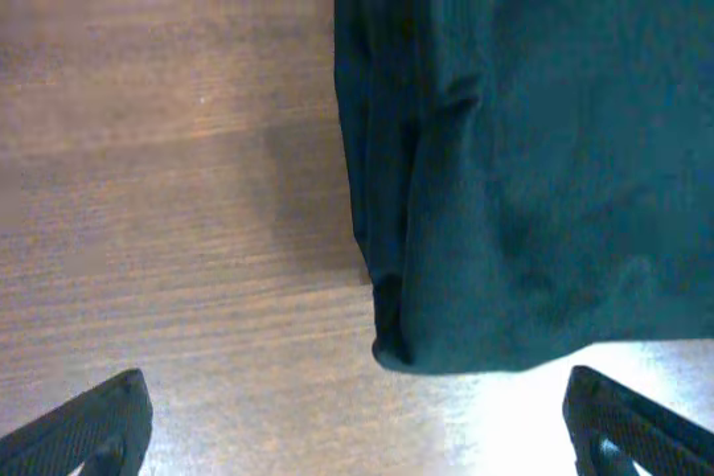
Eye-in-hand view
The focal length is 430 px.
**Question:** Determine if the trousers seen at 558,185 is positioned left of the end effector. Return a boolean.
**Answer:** false

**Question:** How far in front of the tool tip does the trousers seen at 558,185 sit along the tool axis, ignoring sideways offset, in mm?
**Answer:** 122 millimeters more.

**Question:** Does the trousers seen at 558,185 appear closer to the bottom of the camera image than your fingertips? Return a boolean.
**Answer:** False.

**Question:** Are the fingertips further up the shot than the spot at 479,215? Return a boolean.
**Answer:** False.

